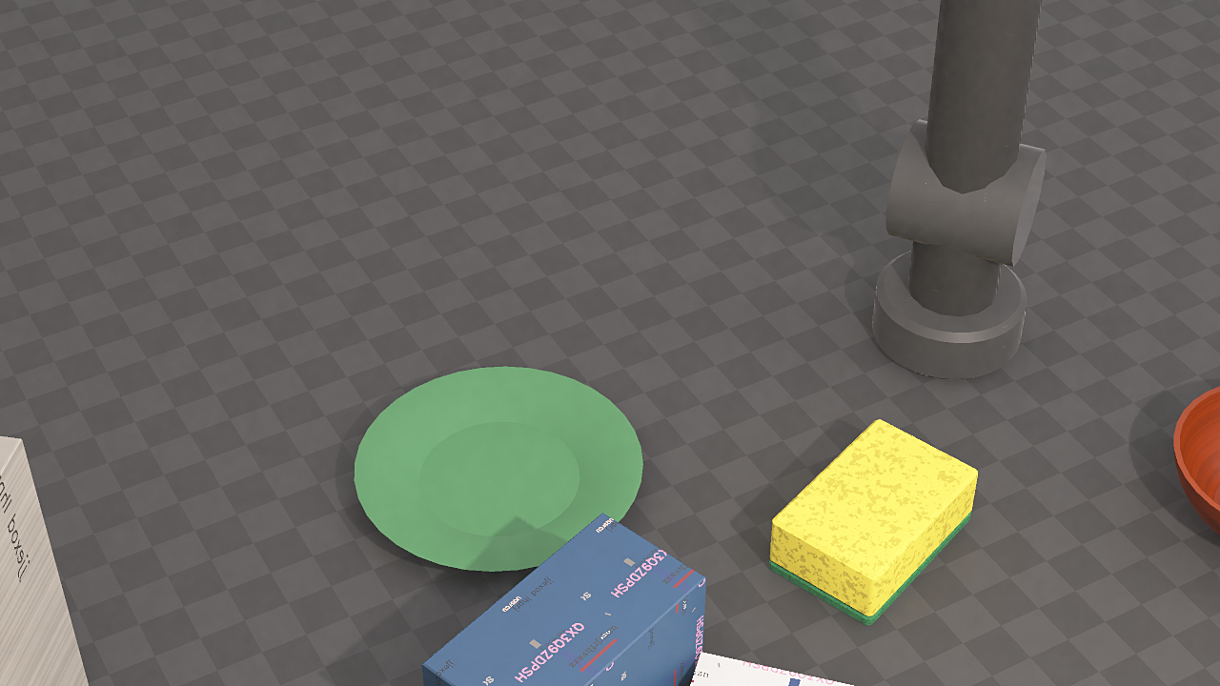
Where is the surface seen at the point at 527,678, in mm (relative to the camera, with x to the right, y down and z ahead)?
(-36, 148, 890)

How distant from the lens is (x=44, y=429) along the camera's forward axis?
3.622ft

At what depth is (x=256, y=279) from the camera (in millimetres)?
1199

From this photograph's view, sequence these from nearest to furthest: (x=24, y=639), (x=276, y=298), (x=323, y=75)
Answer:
(x=24, y=639) < (x=276, y=298) < (x=323, y=75)

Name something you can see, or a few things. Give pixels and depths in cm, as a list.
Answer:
- sponge (872, 521): 100.2 cm

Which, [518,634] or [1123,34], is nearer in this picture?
[518,634]

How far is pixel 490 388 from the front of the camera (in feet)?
3.65

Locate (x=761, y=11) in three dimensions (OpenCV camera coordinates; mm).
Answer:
(106, -233, 1419)

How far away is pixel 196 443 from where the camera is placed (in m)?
1.10

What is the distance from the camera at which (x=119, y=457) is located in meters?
1.09

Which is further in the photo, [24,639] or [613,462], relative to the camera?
[613,462]

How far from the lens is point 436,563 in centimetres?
103.0

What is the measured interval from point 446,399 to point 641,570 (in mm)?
210

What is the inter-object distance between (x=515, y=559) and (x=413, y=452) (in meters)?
0.10

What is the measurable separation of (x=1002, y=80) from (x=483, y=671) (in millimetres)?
392

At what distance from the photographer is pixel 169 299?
1.19m

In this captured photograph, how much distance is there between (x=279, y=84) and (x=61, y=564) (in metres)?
0.43

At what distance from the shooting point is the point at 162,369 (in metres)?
1.14
